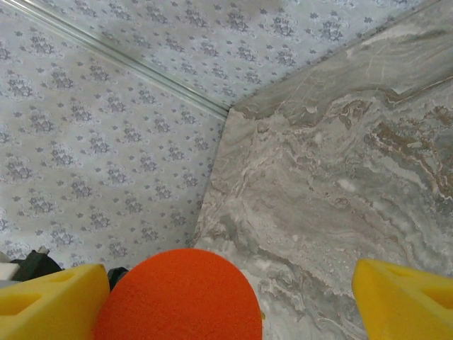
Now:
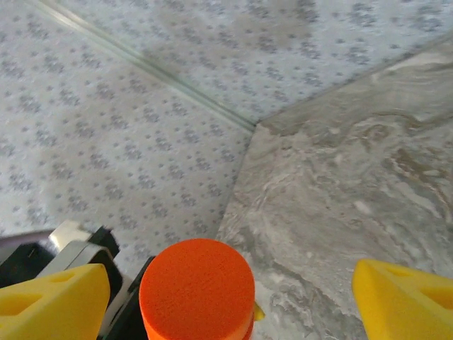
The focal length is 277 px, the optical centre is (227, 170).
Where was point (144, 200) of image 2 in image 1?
[116, 195]
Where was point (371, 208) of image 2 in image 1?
[356, 185]
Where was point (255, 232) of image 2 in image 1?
[236, 220]
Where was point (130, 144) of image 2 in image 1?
[96, 136]
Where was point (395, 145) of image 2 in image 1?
[375, 120]
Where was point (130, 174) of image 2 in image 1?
[98, 169]
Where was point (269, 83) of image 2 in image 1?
[241, 64]
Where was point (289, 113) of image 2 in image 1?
[262, 95]
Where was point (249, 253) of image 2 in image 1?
[232, 242]
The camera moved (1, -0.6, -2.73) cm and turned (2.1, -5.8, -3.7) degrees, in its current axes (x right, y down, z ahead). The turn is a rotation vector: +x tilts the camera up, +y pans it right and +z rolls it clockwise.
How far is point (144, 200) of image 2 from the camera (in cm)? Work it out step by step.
In image 1: (116, 195)
Lens distortion: small
With the camera's turn undone = (116, 195) rotated by (-2.1, 5.8, 3.7) degrees = (145, 198)
Disparity in y = 198 - 200 = -2 px, too small to triangulate
Depth by eye ≈ 75.2 cm
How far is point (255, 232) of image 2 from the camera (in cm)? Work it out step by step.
In image 1: (236, 220)
Lens distortion: small
With the camera's turn undone = (236, 220) rotated by (-2.1, 5.8, 3.7) degrees = (261, 232)
Disparity in x = 261 - 255 = 6 px, too small to triangulate
Depth by eye ≈ 60.8 cm
